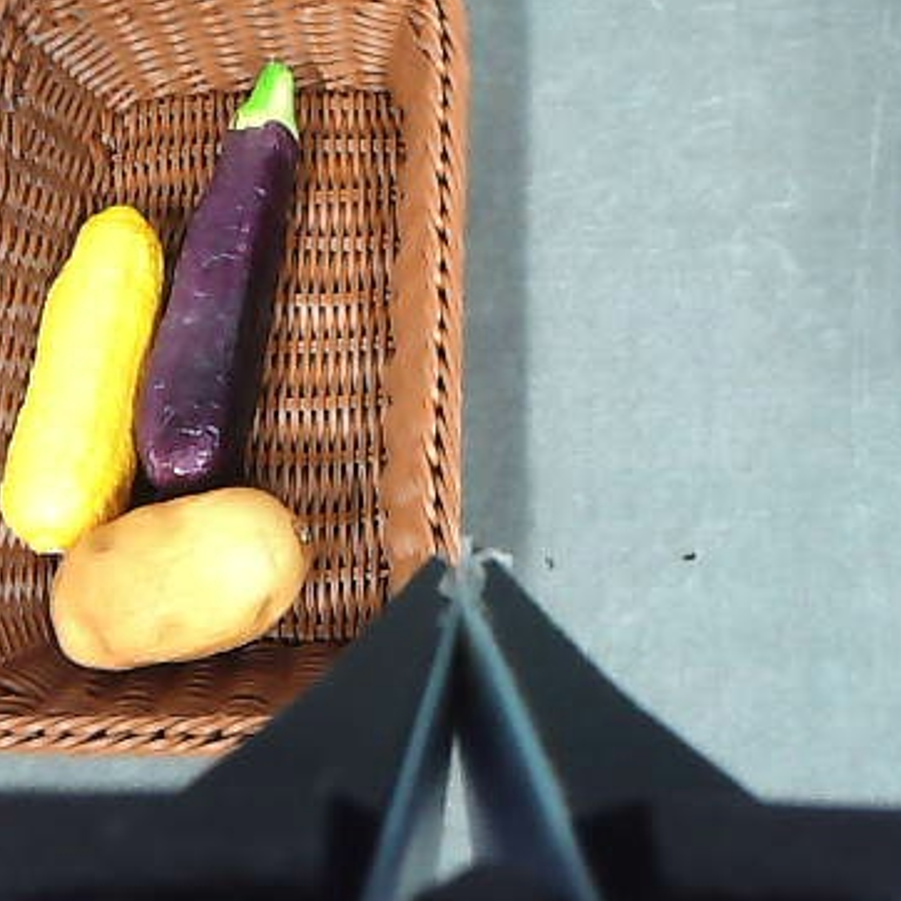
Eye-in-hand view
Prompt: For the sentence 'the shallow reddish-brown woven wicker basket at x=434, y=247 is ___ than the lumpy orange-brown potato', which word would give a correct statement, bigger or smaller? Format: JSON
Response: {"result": "bigger"}

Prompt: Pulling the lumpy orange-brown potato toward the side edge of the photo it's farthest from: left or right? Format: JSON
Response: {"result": "right"}

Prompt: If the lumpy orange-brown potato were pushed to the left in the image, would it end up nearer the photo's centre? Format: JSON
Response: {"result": "no"}

